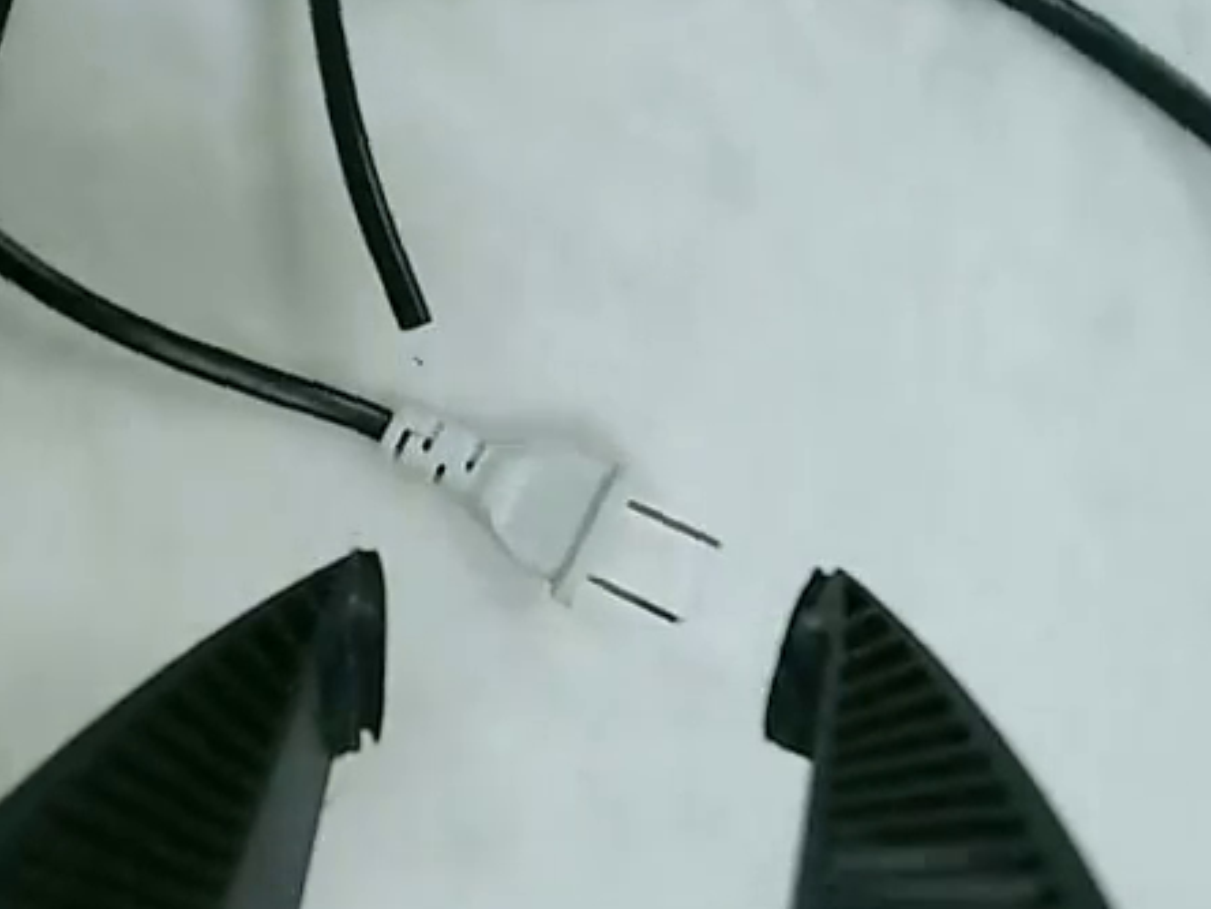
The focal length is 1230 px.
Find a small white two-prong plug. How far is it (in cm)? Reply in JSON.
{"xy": [557, 503], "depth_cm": 19.6}
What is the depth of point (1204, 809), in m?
0.203
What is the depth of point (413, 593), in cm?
19.9
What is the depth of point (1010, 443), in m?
0.192
